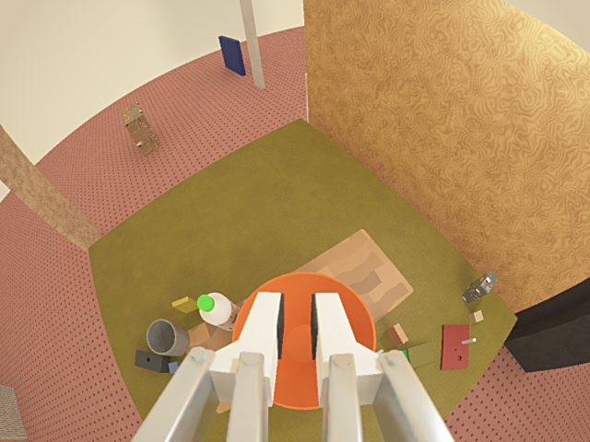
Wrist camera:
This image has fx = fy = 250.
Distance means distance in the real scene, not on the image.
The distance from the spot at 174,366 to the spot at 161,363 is 31 mm.
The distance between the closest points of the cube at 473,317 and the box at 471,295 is 29 mm.
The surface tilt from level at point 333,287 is 65 degrees.
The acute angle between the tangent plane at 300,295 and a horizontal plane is 60 degrees.
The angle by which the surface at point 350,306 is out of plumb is 27 degrees.
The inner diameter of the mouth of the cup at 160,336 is 75 mm.
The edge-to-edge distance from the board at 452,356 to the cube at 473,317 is 12 mm.
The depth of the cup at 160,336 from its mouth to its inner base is 64 mm.
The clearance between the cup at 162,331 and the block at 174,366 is 15 mm.
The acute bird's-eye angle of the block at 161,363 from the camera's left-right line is 1 degree.
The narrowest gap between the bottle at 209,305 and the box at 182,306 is 50 mm.
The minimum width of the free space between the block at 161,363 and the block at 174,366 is 9 mm.
